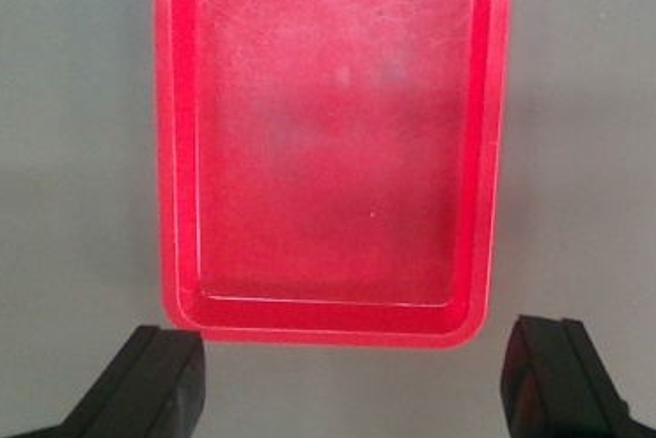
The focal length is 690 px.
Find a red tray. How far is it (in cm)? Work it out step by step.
Location: (334, 57)
Edge pixels: (158, 129), (496, 141)
Size in the image = sqrt((496 - 158)**2 + (141 - 129)**2) = 338 px
Real size ~ 26.2 cm
Depth = focal length * real size / size in the image = 690 * 26.2 / 338 = 53.5 cm
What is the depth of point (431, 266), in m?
0.581
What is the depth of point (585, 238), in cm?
58.0
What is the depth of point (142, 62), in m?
0.548
